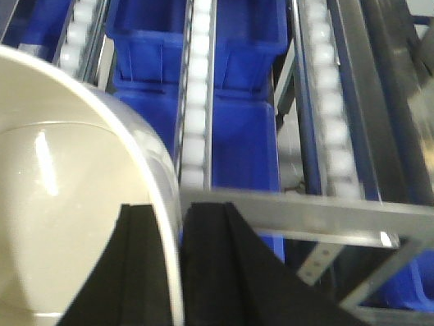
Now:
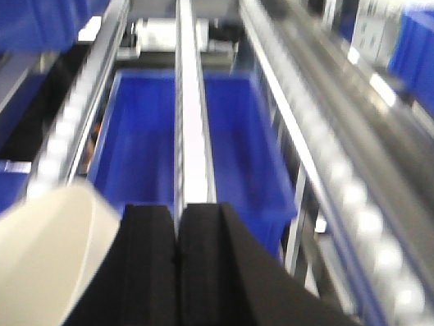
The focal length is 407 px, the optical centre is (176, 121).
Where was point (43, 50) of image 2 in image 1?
out of view
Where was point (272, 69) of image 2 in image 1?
out of view
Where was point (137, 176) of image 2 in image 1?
[153, 3]
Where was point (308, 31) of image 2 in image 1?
out of view
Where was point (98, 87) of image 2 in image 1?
out of view
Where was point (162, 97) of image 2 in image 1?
out of view
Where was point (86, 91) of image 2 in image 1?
out of view
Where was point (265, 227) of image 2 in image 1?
[259, 57]
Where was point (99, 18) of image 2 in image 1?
out of view
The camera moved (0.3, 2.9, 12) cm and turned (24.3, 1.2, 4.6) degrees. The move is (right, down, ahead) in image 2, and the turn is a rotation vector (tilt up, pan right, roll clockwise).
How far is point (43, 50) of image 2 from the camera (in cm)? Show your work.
Same point in image 1: out of view, so can't triangulate
Depth ≈ 59.9 cm
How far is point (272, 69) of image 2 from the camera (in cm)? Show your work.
Same point in image 1: out of view, so can't triangulate
Depth ≈ 61.0 cm
